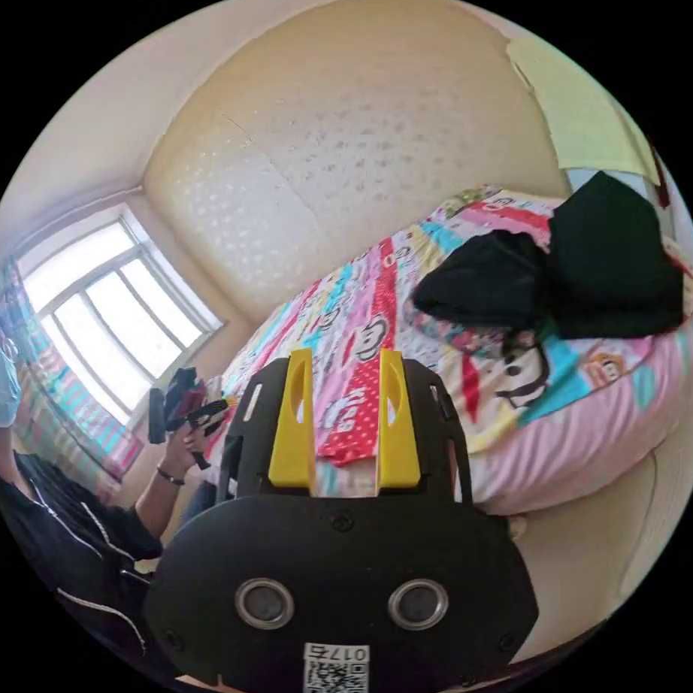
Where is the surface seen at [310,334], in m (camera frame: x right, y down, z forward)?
(-0.170, -0.060, 0.990)

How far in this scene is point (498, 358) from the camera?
12.11 inches

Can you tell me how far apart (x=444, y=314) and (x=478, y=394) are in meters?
0.18

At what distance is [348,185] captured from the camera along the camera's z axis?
57.81 inches

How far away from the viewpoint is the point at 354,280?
1321 millimetres

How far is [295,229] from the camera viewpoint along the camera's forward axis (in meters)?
1.78

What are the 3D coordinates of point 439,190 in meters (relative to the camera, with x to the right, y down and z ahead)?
(0.749, -1.266, 1.345)

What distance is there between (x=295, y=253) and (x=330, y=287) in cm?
72.6

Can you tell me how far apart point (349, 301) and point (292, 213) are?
1276 millimetres

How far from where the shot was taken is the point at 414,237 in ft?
4.28

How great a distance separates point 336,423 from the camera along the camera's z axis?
0.44 meters

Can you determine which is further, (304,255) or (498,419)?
(304,255)

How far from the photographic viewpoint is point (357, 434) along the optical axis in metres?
0.38

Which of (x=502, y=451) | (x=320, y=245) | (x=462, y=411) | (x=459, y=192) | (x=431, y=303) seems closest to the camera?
(x=502, y=451)

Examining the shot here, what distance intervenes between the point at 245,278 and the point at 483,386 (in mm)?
2515

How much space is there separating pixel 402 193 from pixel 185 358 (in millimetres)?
2549

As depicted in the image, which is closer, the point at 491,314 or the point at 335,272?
the point at 491,314

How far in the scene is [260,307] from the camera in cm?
243.1

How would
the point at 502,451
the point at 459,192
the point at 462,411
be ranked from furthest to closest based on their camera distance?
the point at 459,192 → the point at 462,411 → the point at 502,451

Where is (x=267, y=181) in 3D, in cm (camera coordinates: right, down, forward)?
(-70.3, -151.4, 151.0)

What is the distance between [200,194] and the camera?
5.244 feet

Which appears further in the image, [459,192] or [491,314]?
[459,192]

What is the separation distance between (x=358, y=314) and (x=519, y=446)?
0.72 m
